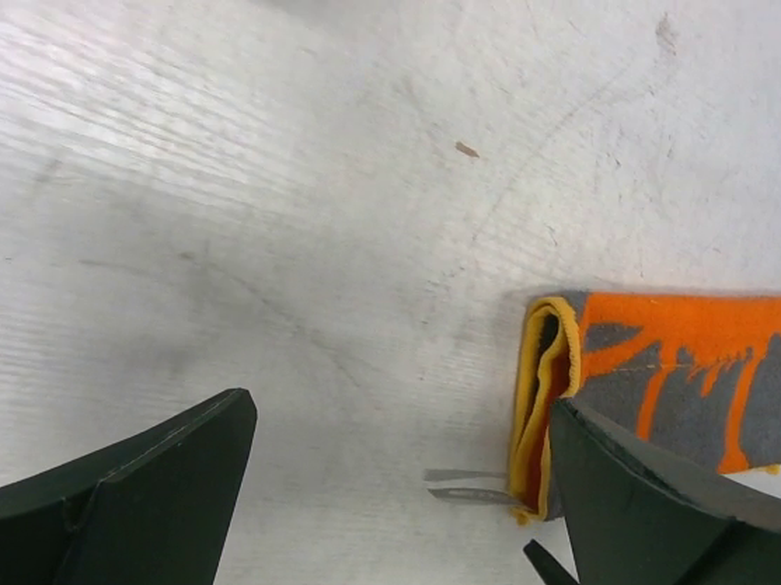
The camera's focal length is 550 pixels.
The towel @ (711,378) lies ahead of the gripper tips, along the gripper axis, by 12 centimetres.
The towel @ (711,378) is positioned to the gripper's right.
